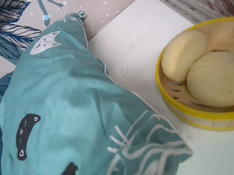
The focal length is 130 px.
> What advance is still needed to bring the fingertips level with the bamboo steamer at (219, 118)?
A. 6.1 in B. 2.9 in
B.
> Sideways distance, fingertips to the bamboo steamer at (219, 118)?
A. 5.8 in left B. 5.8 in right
B.
